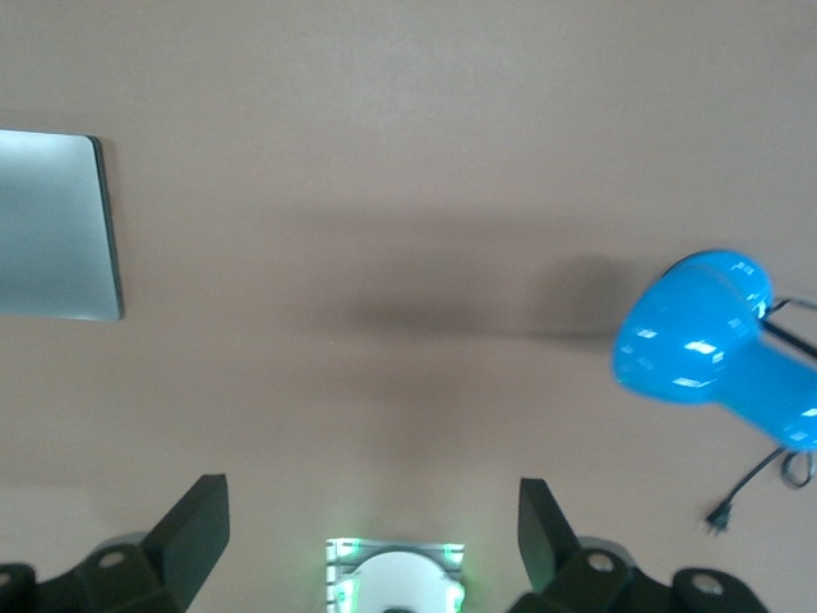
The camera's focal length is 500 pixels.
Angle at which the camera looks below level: 70 deg
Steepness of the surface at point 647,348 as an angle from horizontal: 41 deg
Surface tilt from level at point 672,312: 46 deg
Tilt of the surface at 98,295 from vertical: 90 deg
